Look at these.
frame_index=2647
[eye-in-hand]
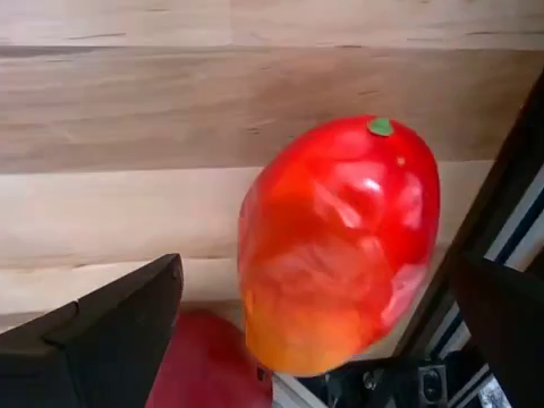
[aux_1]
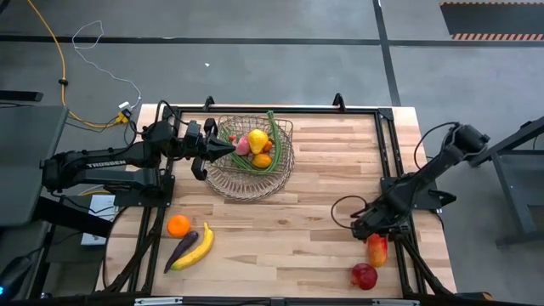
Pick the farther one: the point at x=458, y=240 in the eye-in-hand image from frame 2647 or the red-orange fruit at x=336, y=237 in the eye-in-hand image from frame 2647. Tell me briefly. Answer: The point at x=458, y=240 in the eye-in-hand image from frame 2647.
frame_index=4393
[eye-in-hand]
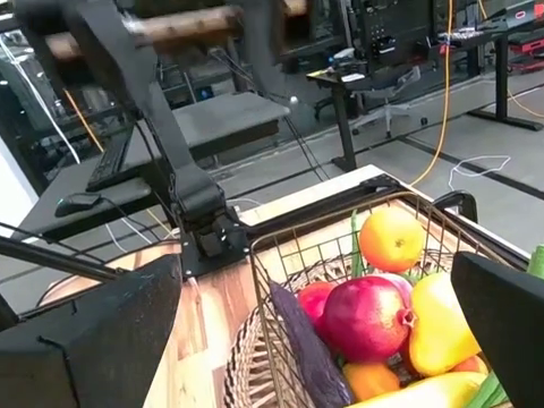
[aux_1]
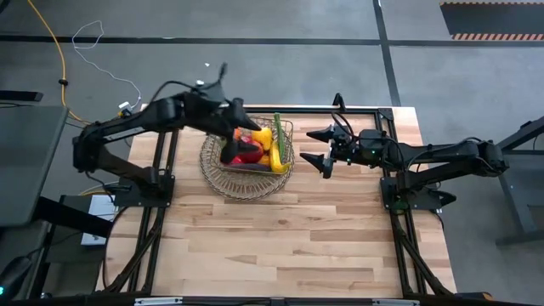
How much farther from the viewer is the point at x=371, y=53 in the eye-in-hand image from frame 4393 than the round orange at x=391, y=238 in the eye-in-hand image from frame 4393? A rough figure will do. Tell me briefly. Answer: By about 175 centimetres.
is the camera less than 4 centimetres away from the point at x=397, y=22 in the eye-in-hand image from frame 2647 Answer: Nope.
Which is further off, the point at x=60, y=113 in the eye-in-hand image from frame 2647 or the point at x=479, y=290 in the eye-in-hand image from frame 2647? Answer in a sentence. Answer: The point at x=60, y=113 in the eye-in-hand image from frame 2647 is the farther one.
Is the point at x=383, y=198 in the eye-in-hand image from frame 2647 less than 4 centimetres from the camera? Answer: Nope.
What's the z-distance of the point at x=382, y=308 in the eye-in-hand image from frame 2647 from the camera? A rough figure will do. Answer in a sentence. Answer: The depth is 11 centimetres.
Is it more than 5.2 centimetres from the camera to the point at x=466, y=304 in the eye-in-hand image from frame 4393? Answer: Yep.
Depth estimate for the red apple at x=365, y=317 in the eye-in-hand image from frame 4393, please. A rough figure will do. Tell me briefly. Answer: Depth: 32 centimetres.
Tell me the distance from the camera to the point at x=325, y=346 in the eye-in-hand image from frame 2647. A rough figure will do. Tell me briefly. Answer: Estimated at 11 centimetres.
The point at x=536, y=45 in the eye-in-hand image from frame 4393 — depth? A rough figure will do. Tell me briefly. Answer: About 376 centimetres.
